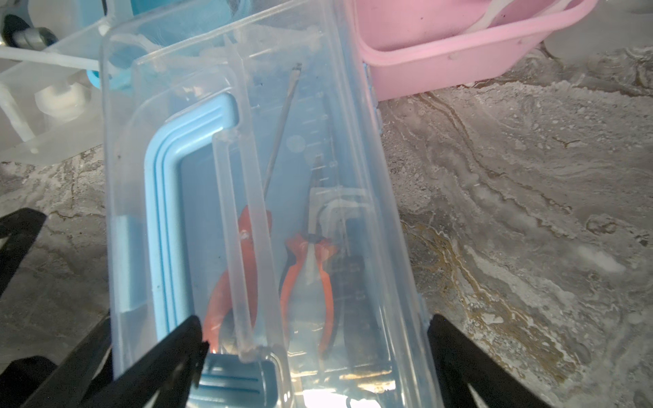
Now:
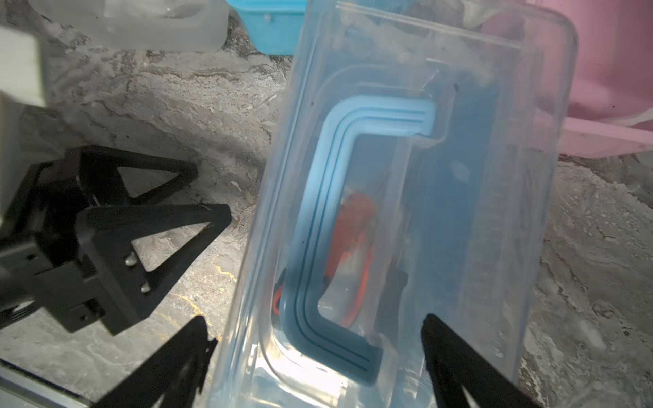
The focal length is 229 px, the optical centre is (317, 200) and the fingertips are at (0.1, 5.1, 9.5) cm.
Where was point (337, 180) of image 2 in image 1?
[170, 211]
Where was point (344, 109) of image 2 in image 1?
[155, 145]
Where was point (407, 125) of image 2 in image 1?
[211, 128]
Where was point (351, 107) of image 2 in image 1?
[160, 140]
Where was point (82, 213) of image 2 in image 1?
out of view
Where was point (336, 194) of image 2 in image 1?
[174, 224]
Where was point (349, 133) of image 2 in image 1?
[166, 163]
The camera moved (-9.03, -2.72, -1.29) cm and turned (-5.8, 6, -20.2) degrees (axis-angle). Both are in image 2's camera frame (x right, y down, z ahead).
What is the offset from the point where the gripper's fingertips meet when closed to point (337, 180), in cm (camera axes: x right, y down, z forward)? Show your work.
In image 1: (170, 211)
Lens distortion: small
Without the rotation = (170, 211) rotated by (5.8, -6, 20.2) degrees = (142, 128)
Shift in x = 142 - 337 = -195 px
Pixels from centre = 142 - 317 = -175 px
Depth = (focal length * move right - pixels from centre * move ahead) / shift = (229 * (-9.03) - (-175) * (-1.29)) / (-195) = (-2067.87 - 225.75) / (-195) = -2293.62 / (-195) = 11.8 cm
Right of the camera = (x - centre x) * depth / focal length = (337 - 317) * 11.8 / 229 = 1.0 cm
Down from the camera = (y - centre y) * depth / focal length = (180 - 200) * 11.8 / 229 = -1.0 cm
Offset = (right, down, depth) - fingertips = (1.0, -1.0, 11.8) - (0.1, 5.1, 9.5) = (0.9, -6.1, 2.3) cm
Between the fingers? no
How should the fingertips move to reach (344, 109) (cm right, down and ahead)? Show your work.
In image 1: (155, 145)
Lens distortion: small
Without the rotation = (155, 145) rotated by (5.8, -6, 20.2) degrees = (146, 50)
Shift in x = 146 - 344 = -198 px
Pixels from centre = 146 - 317 = -171 px
Depth = (focal length * move right - pixels from centre * move ahead) / shift = (229 * (-9.03) - (-171) * (-1.29)) / (-198) = (-2067.87 - 220.59) / (-198) = -2288.46 / (-198) = 11.6 cm
Right of the camera ~ 1.4 cm
Down from the camera ~ -4.3 cm
Offset = (right, down, depth) - fingertips = (1.4, -4.3, 11.6) - (0.1, 5.1, 9.5) = (1.3, -9.4, 2.1) cm
Between the fingers? no
